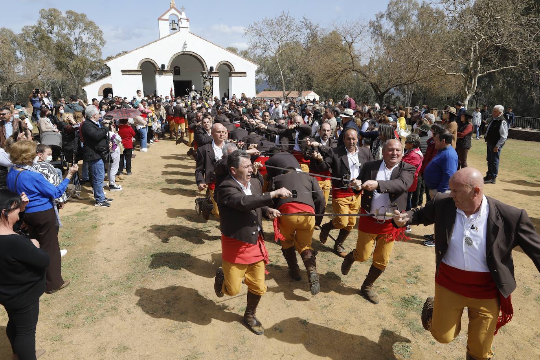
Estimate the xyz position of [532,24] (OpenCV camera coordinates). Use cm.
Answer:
(1530, -908, 2041)

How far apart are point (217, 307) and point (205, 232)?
245 cm

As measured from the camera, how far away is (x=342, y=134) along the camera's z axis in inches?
274

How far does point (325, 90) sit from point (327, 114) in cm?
3950

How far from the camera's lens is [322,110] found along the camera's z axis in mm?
12281

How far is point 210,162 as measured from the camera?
20.0 feet

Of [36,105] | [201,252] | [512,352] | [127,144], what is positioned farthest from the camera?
[36,105]

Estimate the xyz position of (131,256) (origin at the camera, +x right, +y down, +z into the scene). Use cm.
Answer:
(-226, 125, 570)

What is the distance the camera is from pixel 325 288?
4.78m

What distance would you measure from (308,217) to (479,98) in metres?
39.1

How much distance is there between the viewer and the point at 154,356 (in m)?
3.56

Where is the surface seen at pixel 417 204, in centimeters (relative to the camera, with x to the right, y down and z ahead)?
(325, 54, 772)

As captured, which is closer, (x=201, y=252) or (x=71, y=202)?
(x=201, y=252)

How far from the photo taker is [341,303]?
14.6 feet

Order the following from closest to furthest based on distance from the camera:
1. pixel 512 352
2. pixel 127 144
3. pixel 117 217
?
pixel 512 352
pixel 117 217
pixel 127 144

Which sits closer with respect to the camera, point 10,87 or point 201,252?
point 201,252

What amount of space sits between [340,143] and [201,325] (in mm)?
4574

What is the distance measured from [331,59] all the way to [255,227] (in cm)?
3003

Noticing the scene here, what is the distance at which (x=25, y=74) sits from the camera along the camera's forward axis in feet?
141

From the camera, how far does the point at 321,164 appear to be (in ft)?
18.3

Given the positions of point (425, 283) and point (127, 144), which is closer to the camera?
point (425, 283)

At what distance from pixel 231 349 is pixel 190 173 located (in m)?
8.33

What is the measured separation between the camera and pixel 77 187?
737 centimetres
